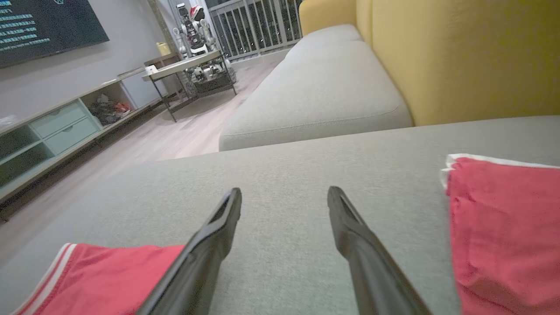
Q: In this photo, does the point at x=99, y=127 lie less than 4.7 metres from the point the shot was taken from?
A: Yes.
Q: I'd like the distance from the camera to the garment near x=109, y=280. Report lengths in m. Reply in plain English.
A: From the lens, the garment near x=109, y=280 is about 0.206 metres away.
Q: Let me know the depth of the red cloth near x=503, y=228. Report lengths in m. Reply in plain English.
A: The estimated depth of the red cloth near x=503, y=228 from the camera is 0.146 metres.
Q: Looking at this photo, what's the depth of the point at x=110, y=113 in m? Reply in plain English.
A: Relative to the camera, the point at x=110, y=113 sits at a depth of 2.137 metres.
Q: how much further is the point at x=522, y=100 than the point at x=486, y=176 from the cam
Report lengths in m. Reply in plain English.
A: The range offset of the point at x=522, y=100 beyond the point at x=486, y=176 is 0.193 metres.
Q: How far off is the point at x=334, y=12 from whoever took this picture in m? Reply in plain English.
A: Looking through the camera, the point at x=334, y=12 is about 1.980 metres away.
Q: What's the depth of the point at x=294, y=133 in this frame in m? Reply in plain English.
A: Relative to the camera, the point at x=294, y=133 sits at a depth of 0.578 metres.
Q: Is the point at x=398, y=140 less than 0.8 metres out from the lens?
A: Yes.
